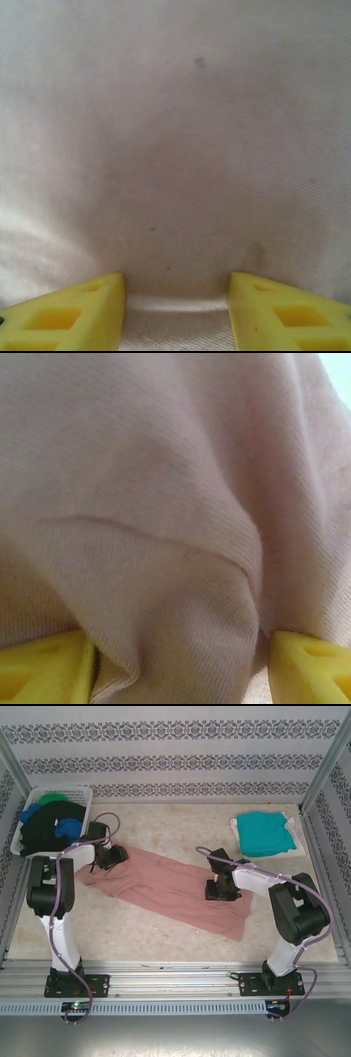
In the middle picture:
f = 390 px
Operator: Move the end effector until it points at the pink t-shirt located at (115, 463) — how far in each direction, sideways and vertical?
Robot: Left: 1.3 cm, up: 4.6 cm.
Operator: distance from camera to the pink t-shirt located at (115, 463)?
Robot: 7.7 cm.
